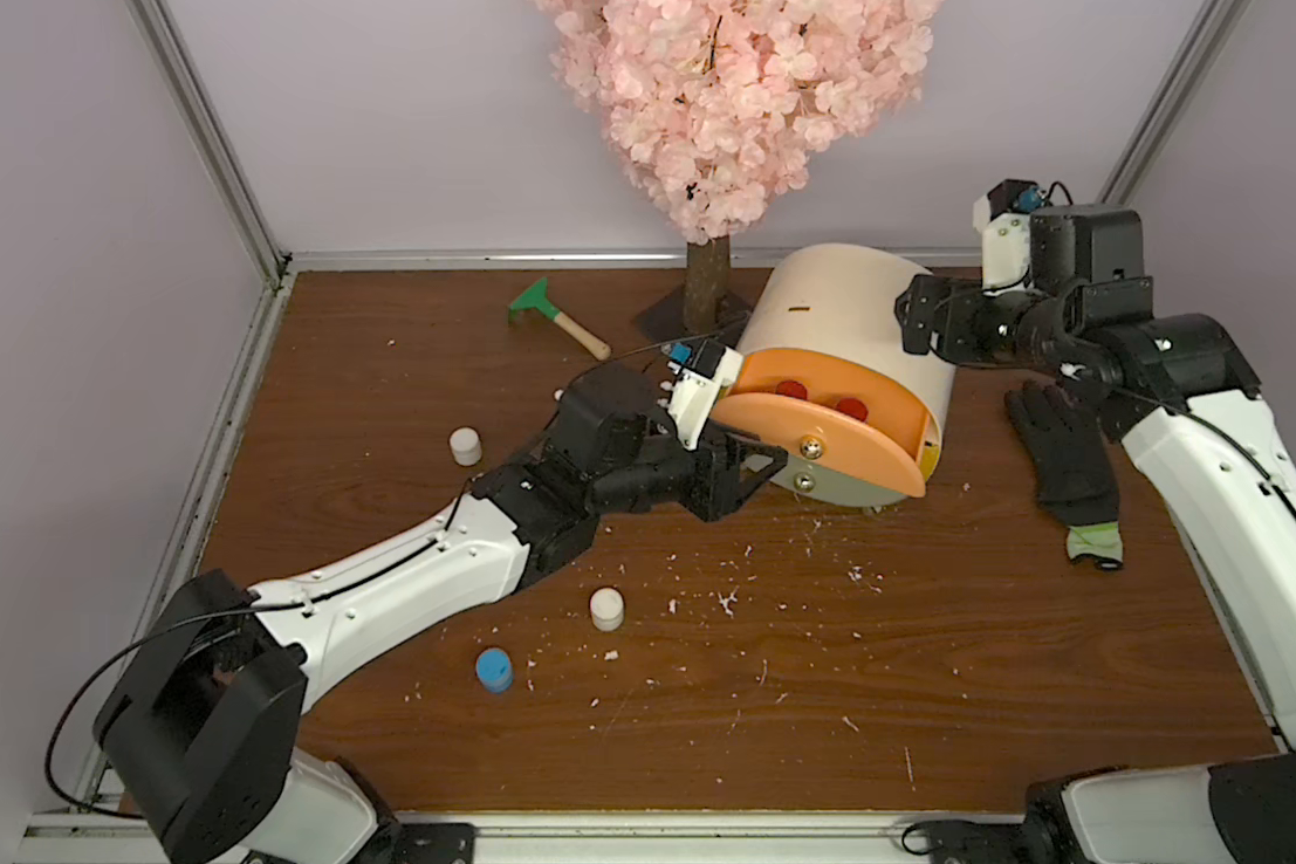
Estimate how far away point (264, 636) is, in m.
0.456
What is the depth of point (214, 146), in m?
1.086
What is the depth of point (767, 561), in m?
0.940
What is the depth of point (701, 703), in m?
0.844
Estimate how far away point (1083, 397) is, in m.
0.525
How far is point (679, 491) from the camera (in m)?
0.696
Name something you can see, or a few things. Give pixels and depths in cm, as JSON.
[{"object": "pink cherry blossom tree", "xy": [733, 1], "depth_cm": 66.5}]
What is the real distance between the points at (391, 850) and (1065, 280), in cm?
65.6
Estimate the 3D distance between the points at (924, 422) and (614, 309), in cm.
47.2
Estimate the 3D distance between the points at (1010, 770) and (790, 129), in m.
0.635
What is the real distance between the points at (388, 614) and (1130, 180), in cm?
107.6
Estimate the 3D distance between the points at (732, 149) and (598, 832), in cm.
63.5
